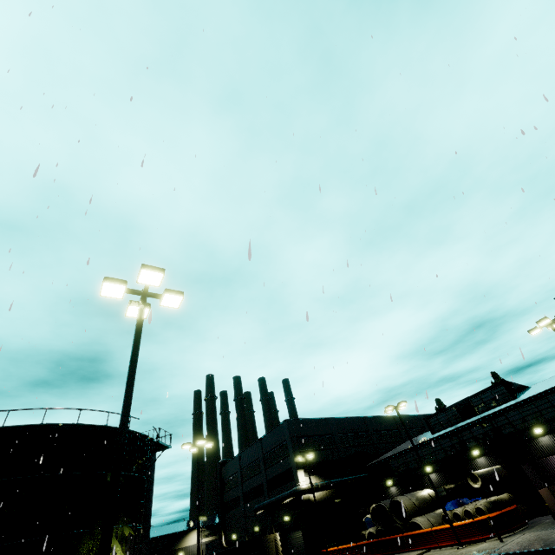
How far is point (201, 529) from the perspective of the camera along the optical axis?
61.2m

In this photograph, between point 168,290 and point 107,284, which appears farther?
point 168,290

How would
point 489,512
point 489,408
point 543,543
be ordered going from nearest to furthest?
point 543,543, point 489,512, point 489,408

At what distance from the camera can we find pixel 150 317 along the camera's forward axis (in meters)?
2.75

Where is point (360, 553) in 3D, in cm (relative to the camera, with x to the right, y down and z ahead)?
(799, 2664, 2677)

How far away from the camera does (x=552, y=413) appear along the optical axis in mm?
24328

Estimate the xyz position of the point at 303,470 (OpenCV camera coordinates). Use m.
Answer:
(3.44, 25.07, 36.06)

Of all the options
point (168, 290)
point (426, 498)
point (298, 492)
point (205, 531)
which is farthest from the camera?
point (205, 531)

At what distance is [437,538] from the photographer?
21.8m

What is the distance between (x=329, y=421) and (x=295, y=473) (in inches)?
397

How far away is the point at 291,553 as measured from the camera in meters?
33.8

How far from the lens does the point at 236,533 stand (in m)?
43.9

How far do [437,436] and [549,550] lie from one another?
18.9 meters

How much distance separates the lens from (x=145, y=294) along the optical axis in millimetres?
9086

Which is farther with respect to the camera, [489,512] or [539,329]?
[489,512]

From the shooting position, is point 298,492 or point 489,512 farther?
point 298,492

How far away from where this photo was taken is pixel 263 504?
3775 cm

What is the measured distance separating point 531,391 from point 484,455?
333 inches

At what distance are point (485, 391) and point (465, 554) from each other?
17.7 m

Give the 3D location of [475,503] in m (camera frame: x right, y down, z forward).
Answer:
(17.27, 19.69, 24.19)

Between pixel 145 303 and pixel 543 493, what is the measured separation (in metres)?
35.9

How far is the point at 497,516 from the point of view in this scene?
67.3 ft

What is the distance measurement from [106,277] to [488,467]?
121 ft
